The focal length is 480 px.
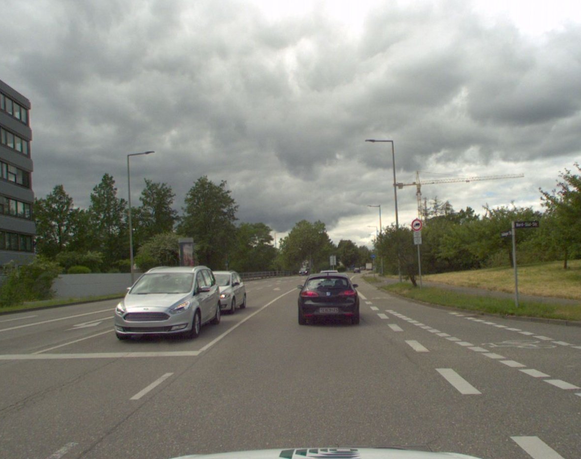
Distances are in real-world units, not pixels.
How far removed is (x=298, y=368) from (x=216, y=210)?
204 ft

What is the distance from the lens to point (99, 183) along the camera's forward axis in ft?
244

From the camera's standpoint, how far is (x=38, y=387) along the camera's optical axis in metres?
6.58

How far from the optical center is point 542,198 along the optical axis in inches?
1174

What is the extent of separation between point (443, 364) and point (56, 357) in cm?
687

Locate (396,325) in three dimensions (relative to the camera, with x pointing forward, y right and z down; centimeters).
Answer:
(1260, 287, 255)

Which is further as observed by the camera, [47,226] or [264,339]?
[47,226]

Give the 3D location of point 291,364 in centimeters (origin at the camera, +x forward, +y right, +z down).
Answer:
(761, 3, 216)

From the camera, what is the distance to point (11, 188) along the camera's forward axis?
48.9m

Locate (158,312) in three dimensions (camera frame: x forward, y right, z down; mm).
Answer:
(10565, -2865, 1805)

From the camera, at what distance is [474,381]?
6.19m

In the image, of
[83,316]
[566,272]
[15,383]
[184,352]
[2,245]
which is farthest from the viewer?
[2,245]

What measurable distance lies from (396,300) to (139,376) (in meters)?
16.2

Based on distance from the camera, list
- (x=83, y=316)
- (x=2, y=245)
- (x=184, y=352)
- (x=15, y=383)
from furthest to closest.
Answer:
(x=2, y=245) → (x=83, y=316) → (x=184, y=352) → (x=15, y=383)

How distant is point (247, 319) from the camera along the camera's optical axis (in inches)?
591

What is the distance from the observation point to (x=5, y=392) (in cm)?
635

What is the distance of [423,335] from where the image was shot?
10.6 metres

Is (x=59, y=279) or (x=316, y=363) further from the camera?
(x=59, y=279)

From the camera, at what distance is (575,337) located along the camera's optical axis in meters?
9.79

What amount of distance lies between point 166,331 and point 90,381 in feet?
11.8

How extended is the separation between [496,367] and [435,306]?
11.0 meters

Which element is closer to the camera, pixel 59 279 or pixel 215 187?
pixel 59 279

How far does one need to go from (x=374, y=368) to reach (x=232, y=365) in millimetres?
2280
